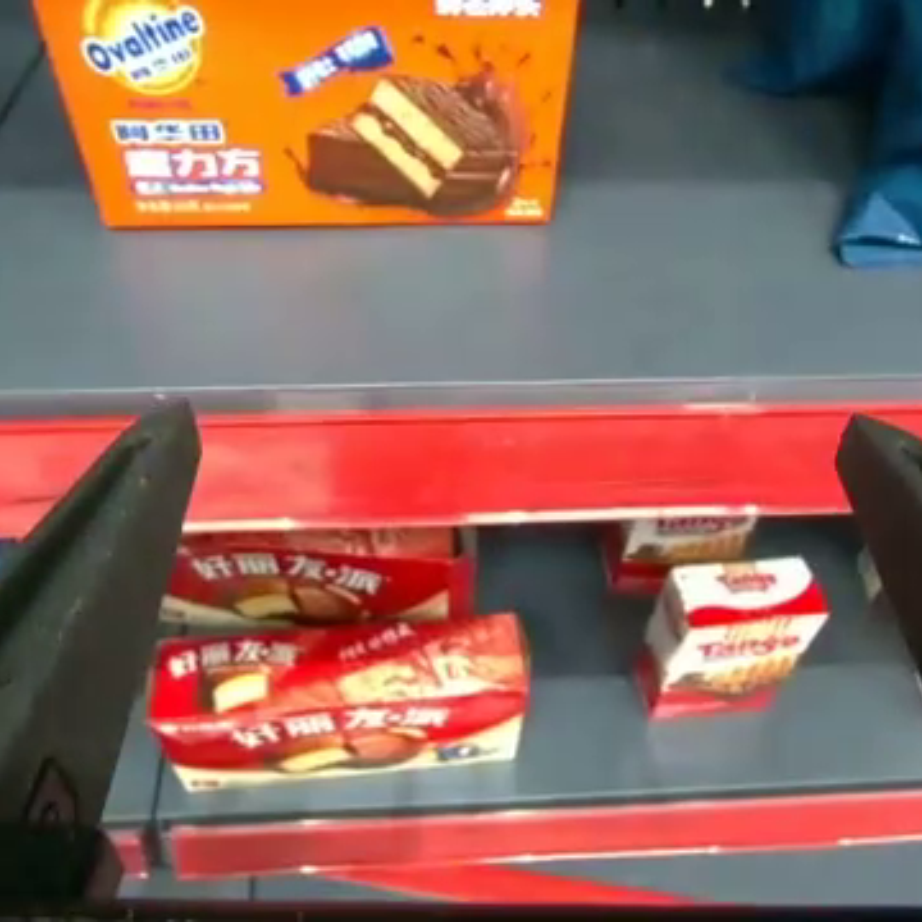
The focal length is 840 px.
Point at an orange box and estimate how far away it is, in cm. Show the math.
Pixel: (300, 116)
Opposite edges: (67, 115), (564, 115)
Span in pixels = 564 - 67 = 497 px
Physical span ≈ 16.9 cm
Depth = focal length * physical span / span in pixels = 840 * 16.9 / 497 = 28.6 cm
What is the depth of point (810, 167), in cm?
35.8
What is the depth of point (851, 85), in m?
0.40
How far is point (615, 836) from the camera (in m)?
0.58
